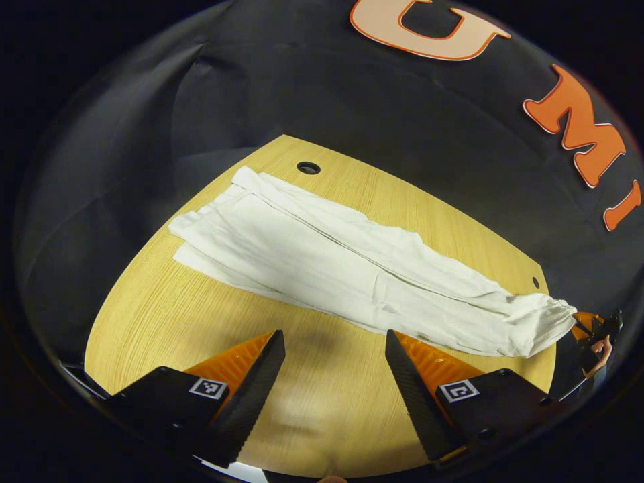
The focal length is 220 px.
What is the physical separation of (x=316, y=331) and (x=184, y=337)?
12.3cm

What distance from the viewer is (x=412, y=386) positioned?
74 mm

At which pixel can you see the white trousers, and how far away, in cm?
[350, 272], 22.8 cm

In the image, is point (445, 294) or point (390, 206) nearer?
point (445, 294)

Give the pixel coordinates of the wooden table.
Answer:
[337, 402]

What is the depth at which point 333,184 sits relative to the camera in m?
0.347

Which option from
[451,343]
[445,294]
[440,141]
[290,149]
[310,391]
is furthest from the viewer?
[290,149]

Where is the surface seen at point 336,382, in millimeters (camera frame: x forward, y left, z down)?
(151, -10, 141)

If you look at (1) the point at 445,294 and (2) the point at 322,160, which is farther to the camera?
(2) the point at 322,160

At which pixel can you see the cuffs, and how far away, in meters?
(202, 225), 0.210 meters

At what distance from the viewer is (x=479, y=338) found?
20.3cm

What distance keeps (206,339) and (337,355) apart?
0.118 metres

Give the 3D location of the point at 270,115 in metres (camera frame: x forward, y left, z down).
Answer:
(0.374, 0.115, -0.305)

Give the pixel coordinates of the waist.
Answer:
(545, 318)

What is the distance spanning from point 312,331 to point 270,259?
0.090 m

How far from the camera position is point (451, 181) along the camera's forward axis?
1.227 ft

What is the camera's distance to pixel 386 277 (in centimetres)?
23.4

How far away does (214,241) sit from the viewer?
204 millimetres

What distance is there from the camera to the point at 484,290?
26.6 centimetres

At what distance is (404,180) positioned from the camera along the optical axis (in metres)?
0.421

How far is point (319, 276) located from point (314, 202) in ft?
0.406
